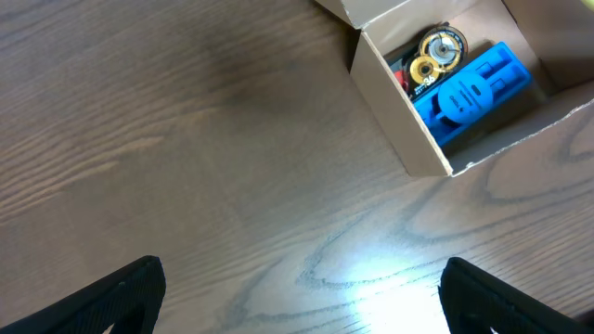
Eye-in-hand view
(1) What's the distance between the gripper's fingertips and the box @ <545, 27>? Give it in centimetres. Roughly is fine. Answer in JSON.
Solution: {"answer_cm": 36}
